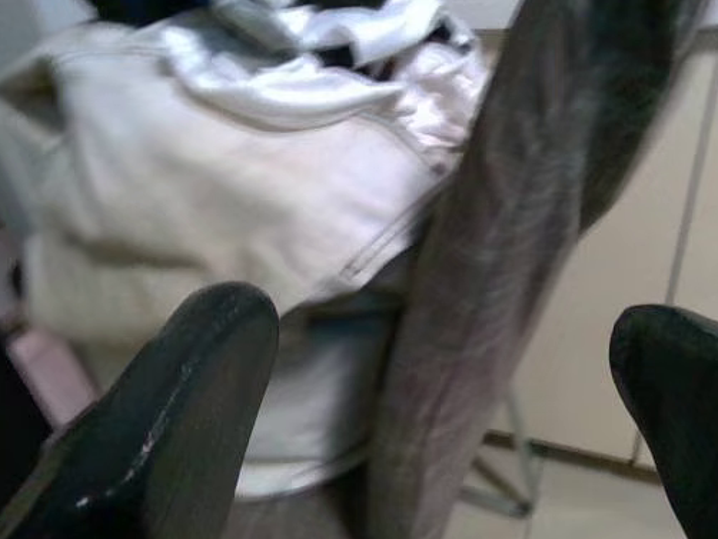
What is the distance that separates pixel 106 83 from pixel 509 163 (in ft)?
0.83

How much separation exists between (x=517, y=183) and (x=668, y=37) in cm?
8.0

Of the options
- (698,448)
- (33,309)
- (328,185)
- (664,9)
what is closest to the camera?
(698,448)

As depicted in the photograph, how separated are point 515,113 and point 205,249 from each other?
0.629 ft

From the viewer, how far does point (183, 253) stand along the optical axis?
0.34 m

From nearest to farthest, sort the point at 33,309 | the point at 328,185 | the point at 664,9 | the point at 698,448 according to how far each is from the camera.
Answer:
the point at 698,448 < the point at 664,9 < the point at 328,185 < the point at 33,309

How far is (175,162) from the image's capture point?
339mm

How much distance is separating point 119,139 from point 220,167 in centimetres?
6.5

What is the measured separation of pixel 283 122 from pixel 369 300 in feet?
0.39

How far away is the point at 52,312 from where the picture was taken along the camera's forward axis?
410 mm

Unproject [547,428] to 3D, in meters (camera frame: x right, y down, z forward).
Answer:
(0.289, 0.244, 0.878)

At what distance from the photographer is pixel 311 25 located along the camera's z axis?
38.4cm

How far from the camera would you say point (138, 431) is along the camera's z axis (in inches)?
2.45

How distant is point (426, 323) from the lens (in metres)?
0.31

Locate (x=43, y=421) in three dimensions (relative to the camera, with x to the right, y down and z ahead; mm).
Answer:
(-423, 204, 811)

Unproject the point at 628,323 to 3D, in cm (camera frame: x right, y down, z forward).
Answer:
(4.7, 0.9, 9.8)

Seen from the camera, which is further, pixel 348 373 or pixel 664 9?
pixel 348 373

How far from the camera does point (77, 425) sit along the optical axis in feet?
0.21

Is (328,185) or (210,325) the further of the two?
(328,185)

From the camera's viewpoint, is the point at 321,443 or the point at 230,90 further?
the point at 321,443

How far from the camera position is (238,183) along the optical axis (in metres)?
0.33

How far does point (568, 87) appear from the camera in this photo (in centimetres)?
22.2

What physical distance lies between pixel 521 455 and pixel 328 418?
52.4cm
